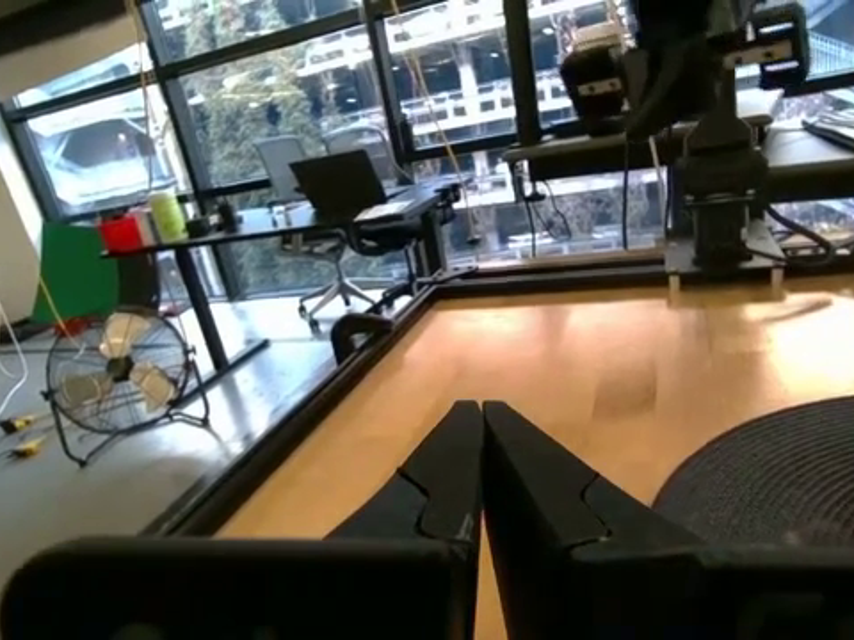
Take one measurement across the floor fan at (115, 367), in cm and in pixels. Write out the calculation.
Real size ≈ 52.2 cm
Endpoints: (101, 321), (135, 431)
Size in the image = √((135 − 101)² + (431 − 321)²) = 115 px
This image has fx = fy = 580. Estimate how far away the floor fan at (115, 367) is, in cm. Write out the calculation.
Distance from the camera = focal length × real size ÷ size in the image = 580 × 52.2 ÷ 115 = 263.3 cm
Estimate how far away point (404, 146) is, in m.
3.42
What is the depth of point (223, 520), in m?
0.42
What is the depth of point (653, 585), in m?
0.04
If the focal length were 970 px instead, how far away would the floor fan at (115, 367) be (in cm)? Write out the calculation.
Distance from the camera = focal length × real size ÷ size in the image = 970 × 52.2 ÷ 115 = 440.3 cm
